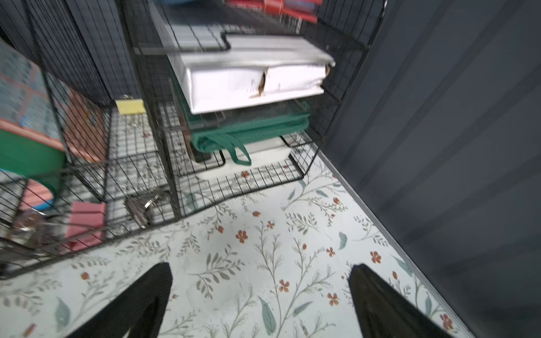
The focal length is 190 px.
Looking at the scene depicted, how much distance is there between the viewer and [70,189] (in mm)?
272

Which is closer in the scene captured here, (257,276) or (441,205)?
(257,276)

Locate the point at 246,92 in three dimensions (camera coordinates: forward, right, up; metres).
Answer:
(0.198, -0.016, 0.071)

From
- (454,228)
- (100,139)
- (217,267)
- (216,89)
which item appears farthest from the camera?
(100,139)

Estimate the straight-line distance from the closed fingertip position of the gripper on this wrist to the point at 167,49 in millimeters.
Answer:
137

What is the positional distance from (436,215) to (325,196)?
0.157 meters

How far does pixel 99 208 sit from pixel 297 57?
1.000 ft

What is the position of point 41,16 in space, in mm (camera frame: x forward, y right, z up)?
(276, -323, 204)

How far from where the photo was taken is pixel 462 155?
0.796 ft

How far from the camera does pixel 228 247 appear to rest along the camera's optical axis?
26.1 centimetres

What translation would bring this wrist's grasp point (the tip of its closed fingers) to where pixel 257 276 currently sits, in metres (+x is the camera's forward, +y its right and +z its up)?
(0.149, -0.006, -0.083)

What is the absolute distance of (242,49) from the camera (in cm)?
18.3

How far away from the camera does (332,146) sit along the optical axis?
42.6 centimetres

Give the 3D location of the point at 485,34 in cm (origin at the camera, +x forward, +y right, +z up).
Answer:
(20.4, 24.1, 13.1)

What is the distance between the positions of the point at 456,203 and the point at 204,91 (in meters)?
0.346

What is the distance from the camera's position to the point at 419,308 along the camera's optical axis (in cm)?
25.0

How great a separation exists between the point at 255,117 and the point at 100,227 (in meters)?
0.234

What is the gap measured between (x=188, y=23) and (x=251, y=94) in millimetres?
83

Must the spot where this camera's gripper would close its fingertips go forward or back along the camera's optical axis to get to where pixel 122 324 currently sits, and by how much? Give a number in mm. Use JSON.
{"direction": "back", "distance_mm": 31}

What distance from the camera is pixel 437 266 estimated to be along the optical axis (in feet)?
0.957

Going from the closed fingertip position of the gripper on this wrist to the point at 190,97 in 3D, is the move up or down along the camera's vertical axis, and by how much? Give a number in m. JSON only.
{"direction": "up", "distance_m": 0.107}

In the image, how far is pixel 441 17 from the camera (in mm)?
232

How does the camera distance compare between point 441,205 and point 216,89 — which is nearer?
point 216,89

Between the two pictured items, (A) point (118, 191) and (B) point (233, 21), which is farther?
(A) point (118, 191)

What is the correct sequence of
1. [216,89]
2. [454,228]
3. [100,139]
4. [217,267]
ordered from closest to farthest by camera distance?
[216,89] → [217,267] → [454,228] → [100,139]

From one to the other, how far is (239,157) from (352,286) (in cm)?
20.2

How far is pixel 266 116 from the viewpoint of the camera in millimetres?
249
